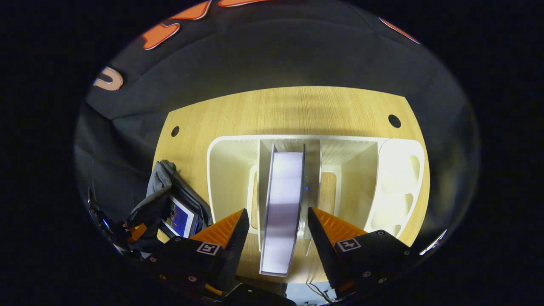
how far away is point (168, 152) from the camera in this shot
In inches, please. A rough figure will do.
18 inches.
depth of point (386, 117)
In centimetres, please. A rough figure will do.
33 centimetres.
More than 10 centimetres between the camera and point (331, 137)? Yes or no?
Yes.
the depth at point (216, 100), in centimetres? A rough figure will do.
47 centimetres.
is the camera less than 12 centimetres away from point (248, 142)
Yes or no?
No.
